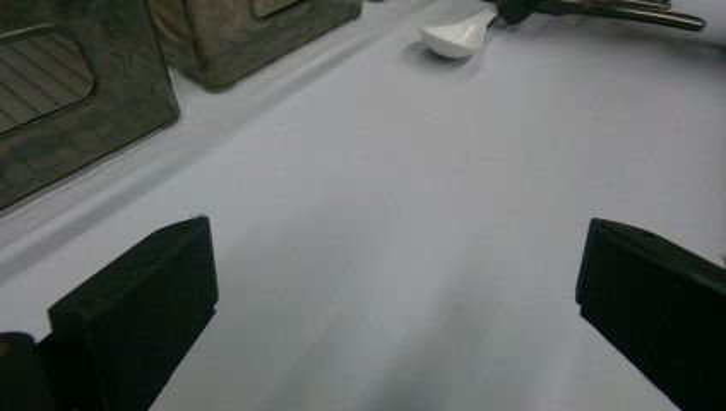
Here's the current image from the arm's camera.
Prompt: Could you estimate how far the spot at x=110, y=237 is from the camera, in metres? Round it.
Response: 0.15 metres

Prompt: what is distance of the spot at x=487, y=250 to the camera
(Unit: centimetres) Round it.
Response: 17 centimetres

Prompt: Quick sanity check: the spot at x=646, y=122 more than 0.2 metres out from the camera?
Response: yes

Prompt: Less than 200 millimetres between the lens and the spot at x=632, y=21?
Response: no

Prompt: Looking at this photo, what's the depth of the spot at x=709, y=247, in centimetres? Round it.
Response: 18 centimetres

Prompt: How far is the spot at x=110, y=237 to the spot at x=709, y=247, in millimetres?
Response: 279 millimetres

